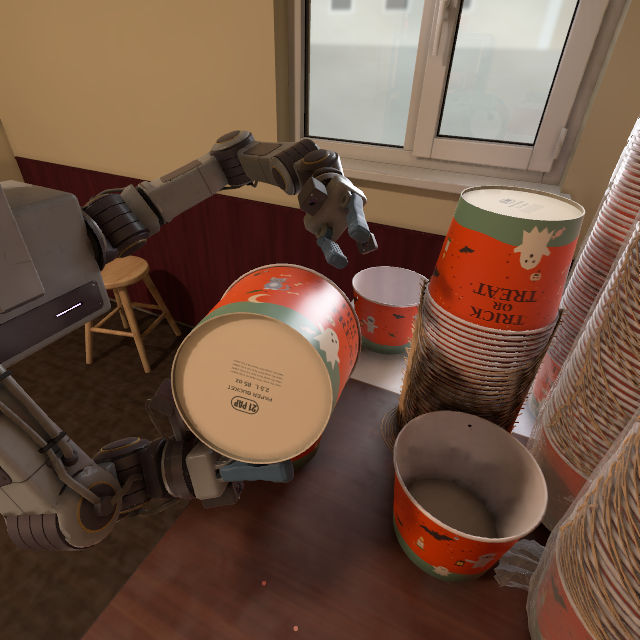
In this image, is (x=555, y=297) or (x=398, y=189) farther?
(x=398, y=189)

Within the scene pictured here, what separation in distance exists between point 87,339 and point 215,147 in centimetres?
147.7

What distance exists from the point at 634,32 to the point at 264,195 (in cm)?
116.5

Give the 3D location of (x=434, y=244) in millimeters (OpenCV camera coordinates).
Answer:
(395, -261, 1343)

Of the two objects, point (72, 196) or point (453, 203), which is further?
point (453, 203)

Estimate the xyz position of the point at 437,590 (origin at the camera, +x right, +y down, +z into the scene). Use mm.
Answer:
(145, 333, 479)

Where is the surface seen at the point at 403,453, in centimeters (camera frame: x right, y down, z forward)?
(11.5, 18.4, 53.5)

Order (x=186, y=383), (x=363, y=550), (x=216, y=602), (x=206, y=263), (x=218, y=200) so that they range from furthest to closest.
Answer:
1. (x=206, y=263)
2. (x=218, y=200)
3. (x=363, y=550)
4. (x=216, y=602)
5. (x=186, y=383)

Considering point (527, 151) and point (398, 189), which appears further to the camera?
point (398, 189)

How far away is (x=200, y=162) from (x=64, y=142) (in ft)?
5.446

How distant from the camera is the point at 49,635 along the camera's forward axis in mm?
1005

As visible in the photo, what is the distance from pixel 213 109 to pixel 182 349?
4.678 ft

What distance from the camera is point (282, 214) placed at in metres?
1.547

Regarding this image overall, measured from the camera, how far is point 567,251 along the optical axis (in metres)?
0.445

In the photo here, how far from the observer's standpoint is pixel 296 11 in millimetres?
1258

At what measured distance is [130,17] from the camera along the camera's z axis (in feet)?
4.671

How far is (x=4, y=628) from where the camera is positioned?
101.4 centimetres

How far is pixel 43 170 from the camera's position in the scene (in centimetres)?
204.4

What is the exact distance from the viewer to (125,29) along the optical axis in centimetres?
145.6

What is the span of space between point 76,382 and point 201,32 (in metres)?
1.519

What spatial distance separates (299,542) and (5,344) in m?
0.491

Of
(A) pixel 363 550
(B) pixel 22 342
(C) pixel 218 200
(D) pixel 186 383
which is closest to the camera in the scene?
(D) pixel 186 383

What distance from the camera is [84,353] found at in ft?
6.383
